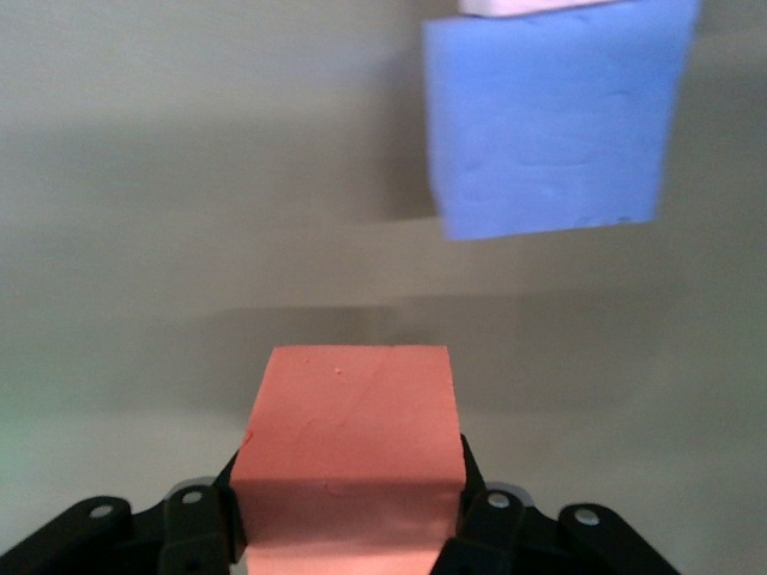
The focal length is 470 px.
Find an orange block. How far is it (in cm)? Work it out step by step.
Location: (350, 473)
Edges: (236, 460), (463, 460)
Apparent size = 463 − 236 = 227 px
Physical size ≈ 6.0 cm
Depth = focal length × physical size ÷ apparent size = 470 × 6.0 ÷ 227 = 12.4 cm
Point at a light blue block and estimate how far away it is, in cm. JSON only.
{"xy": [549, 107], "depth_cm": 12.9}
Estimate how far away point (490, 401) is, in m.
0.252
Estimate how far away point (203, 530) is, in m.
0.097
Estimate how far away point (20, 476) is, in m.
0.291
